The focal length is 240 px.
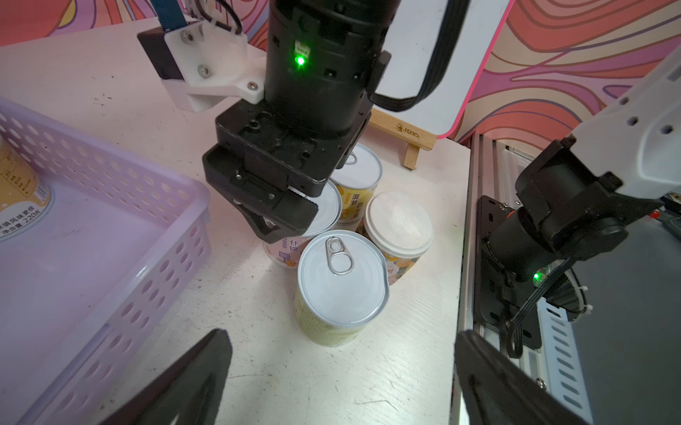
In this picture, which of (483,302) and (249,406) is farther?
(483,302)

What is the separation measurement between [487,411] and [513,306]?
0.759 ft

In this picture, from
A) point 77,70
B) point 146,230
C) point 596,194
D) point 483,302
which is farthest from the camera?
point 77,70

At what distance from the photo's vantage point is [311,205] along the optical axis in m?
0.147

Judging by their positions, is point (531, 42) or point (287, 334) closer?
point (287, 334)

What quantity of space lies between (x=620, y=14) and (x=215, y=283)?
2.043 feet

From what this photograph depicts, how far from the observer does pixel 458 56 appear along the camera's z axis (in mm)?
324

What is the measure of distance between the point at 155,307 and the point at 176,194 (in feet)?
0.259

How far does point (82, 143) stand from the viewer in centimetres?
18.2

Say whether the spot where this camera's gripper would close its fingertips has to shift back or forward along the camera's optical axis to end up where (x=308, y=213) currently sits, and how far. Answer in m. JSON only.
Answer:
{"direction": "forward", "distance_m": 0.049}

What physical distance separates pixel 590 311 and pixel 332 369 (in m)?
0.329

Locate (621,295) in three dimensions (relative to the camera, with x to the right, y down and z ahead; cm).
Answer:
(37.9, 11.1, 32.1)

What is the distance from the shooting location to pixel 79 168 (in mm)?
206

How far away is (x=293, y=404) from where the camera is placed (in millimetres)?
178

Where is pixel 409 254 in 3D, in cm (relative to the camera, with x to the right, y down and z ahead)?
(5.6, 3.6, 19.8)

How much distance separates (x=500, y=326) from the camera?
0.810ft

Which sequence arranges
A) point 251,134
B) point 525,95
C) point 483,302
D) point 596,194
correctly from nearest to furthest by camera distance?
point 251,134, point 596,194, point 483,302, point 525,95

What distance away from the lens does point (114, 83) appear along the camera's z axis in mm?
345

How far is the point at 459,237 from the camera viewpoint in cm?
32.1

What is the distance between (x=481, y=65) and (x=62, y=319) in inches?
19.36

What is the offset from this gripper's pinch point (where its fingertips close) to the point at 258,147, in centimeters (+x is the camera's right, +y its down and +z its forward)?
(-4.3, -8.0, 2.8)

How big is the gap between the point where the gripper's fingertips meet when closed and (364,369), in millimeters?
134

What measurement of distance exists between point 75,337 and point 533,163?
0.364 m

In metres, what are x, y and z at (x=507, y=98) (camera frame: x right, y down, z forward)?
(0.319, -0.197, 0.458)

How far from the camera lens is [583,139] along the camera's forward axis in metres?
0.212

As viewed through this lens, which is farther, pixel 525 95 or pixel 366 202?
pixel 525 95

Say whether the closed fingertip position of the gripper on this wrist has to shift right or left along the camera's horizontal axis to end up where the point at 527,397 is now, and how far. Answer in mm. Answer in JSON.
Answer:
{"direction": "right", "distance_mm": 48}
